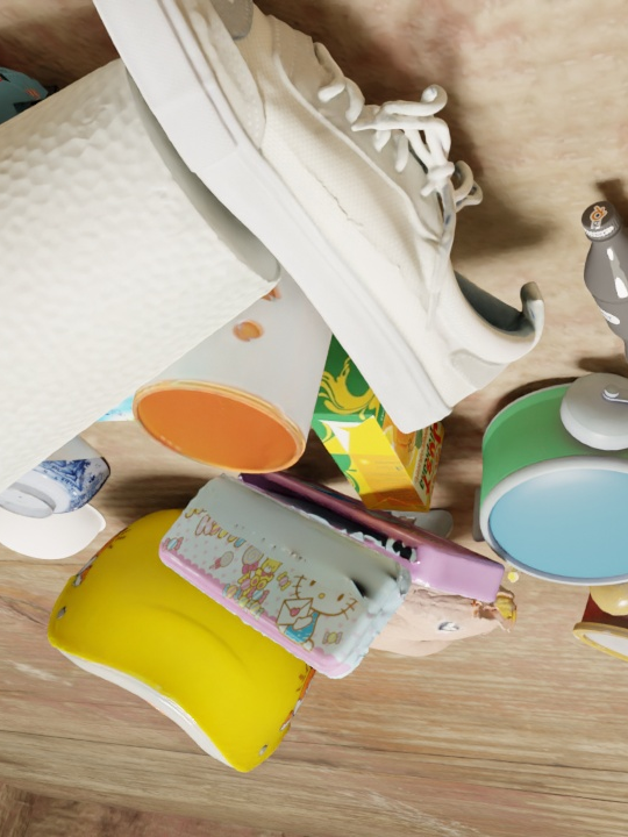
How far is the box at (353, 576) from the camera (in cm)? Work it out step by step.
Endpoints: (194, 495), (502, 626)
Actual size ≈ 20.7 cm
Apparent size = √((502 − 194)² + (626 − 495)²) = 335 px
Focal length ≈ 1070 px
Distance from the camera = focal length × actual size ÷ apparent size = 1070 × 20.7 ÷ 335 = 66.1 cm
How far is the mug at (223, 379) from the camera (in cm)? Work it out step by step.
Endpoints: (158, 442), (318, 312)
Actual size ≈ 10.0 cm
Apparent size = √((318 − 158)² + (442 − 312)²) = 206 px
Distance from the camera = focal length × actual size ÷ apparent size = 1070 × 10.0 ÷ 206 = 51.9 cm
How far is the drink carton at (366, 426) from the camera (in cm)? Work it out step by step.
Endpoints: (332, 340), (427, 510)
Actual size ≈ 11.3 cm
Apparent size = √((427 − 332)² + (510 − 340)²) = 195 px
Distance from the camera = focal length × actual size ÷ apparent size = 1070 × 11.3 ÷ 195 = 62.0 cm
